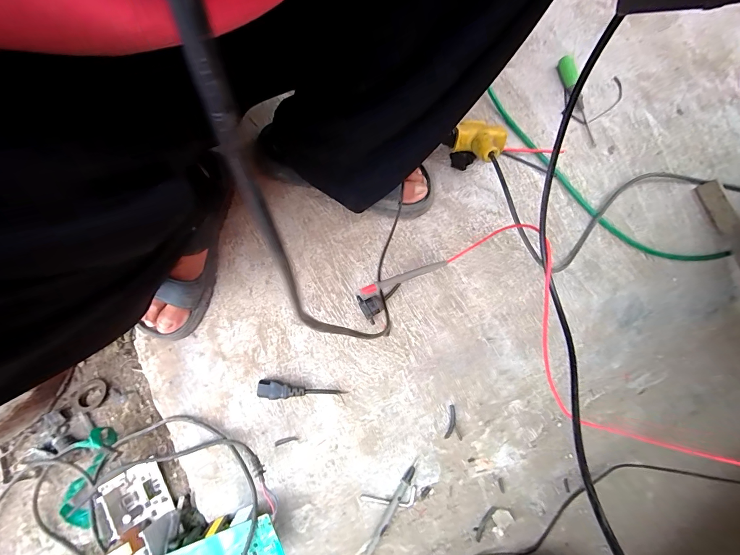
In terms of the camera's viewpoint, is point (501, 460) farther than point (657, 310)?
No

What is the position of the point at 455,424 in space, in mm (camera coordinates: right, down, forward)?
(124, 213, 481)

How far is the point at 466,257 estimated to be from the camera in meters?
0.52

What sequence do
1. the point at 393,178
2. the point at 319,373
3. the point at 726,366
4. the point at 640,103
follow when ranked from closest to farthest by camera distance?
the point at 393,178, the point at 319,373, the point at 726,366, the point at 640,103

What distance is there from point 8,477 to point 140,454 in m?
0.18

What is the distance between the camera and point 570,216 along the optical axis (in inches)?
21.61

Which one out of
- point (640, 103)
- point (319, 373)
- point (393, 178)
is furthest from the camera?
point (640, 103)

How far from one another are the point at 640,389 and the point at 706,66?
2.006 feet

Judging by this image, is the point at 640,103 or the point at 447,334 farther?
the point at 640,103

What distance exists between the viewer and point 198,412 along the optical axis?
45.4 centimetres

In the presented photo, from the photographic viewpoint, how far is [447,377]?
488 millimetres

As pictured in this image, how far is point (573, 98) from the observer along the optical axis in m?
0.25

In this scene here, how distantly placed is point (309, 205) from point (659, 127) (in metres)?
0.62

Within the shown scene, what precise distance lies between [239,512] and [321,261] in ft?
1.15

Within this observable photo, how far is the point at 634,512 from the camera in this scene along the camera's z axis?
47.8 centimetres

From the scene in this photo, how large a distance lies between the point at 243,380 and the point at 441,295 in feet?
1.03

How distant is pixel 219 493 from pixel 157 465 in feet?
0.40

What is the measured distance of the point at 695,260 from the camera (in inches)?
21.84

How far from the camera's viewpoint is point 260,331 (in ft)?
1.58

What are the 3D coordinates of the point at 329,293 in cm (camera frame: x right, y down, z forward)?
(-6.0, 2.4, 49.6)

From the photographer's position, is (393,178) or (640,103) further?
(640,103)

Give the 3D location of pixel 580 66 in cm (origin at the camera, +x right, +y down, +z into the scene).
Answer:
(39.1, -39.3, 61.7)

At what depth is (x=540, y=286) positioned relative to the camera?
521 mm
